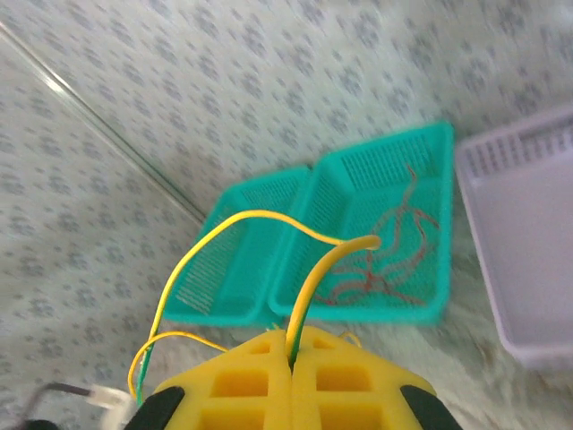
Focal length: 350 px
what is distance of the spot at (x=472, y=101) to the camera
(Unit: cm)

approximately 54.5 centimetres

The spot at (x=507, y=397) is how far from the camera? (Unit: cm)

approximately 38.3 centimetres

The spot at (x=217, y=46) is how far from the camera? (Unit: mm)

approximately 607 millimetres

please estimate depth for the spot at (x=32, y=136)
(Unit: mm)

approximately 744 millimetres

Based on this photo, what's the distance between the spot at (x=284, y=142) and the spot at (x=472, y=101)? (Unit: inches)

approximately 14.0 inches

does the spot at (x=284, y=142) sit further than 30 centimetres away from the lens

yes

